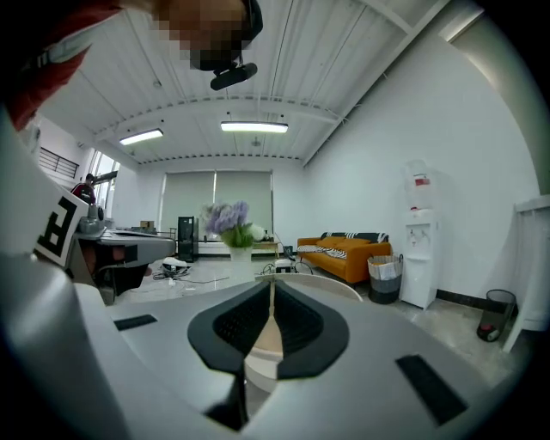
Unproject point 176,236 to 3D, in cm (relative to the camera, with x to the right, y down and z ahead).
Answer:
(-270.6, 44.2, 309.6)

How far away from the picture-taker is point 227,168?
3409 mm

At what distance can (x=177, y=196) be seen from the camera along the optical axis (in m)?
3.282

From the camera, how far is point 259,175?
12.115 feet

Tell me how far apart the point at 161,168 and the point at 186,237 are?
2.533 m

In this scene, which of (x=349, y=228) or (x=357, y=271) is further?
(x=349, y=228)

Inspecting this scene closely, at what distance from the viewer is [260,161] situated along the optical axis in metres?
3.528

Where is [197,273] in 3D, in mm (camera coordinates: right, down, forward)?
(-1265, 866, 1866)

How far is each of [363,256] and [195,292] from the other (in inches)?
75.40

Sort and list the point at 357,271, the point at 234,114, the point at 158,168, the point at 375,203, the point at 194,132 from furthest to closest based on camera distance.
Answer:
the point at 158,168
the point at 194,132
the point at 234,114
the point at 375,203
the point at 357,271

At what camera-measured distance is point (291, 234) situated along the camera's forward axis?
3.568 meters

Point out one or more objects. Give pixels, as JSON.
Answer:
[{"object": "vase", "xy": [236, 254]}]

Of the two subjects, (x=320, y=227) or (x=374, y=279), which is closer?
(x=374, y=279)

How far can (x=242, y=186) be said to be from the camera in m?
3.610

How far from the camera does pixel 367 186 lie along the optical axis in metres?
1.638

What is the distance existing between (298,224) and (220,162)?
2.827 metres

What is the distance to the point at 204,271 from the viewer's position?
6.663 ft

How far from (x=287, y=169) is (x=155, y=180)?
13.221ft
